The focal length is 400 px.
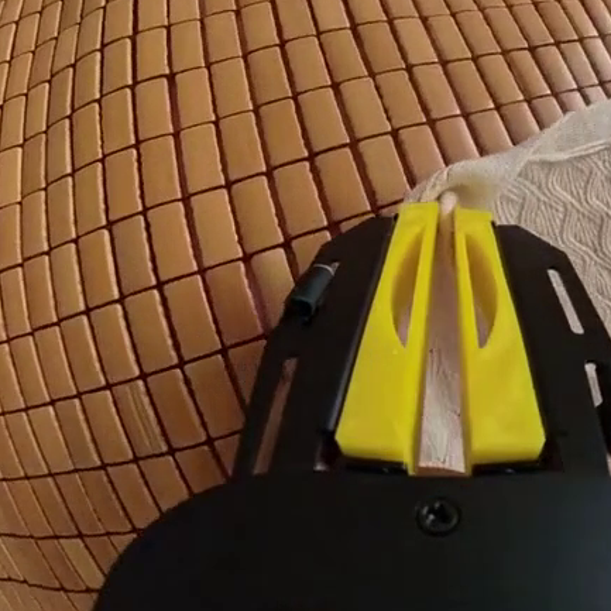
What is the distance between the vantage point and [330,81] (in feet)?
0.763

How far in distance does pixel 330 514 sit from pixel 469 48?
289 mm

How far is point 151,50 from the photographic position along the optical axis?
24.4cm

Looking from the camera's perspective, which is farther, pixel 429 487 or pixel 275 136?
pixel 275 136

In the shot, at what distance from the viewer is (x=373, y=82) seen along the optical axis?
0.228 metres

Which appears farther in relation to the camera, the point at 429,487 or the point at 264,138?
the point at 264,138

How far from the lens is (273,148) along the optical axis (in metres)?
0.232

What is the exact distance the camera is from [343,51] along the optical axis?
0.231 meters

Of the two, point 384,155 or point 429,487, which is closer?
point 429,487

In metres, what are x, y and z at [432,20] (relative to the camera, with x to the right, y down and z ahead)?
(0.079, -0.203, 0.226)

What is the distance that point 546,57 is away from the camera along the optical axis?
21.6 centimetres

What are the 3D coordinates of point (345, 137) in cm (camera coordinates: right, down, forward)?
(2.0, -10.0, 22.8)

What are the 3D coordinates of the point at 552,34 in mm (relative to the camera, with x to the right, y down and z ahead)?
(181, -209, 216)

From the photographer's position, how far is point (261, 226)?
9.09 inches

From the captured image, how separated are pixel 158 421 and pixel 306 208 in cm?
15.2

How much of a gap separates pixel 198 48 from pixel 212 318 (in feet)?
0.583

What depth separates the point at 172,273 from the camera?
9.19 inches

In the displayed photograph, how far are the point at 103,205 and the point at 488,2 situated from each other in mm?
315

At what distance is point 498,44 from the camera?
0.221 m

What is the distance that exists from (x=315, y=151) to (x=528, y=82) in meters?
0.161

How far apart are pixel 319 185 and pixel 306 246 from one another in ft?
0.122
